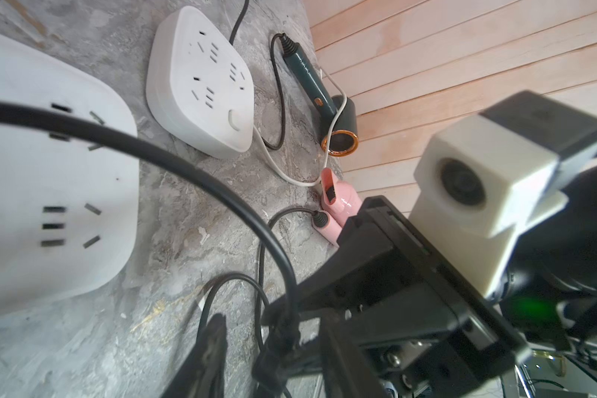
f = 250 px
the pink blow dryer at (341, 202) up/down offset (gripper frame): Down 138 millimeters
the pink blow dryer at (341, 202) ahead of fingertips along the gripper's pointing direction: 300 millimeters
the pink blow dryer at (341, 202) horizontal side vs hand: Right
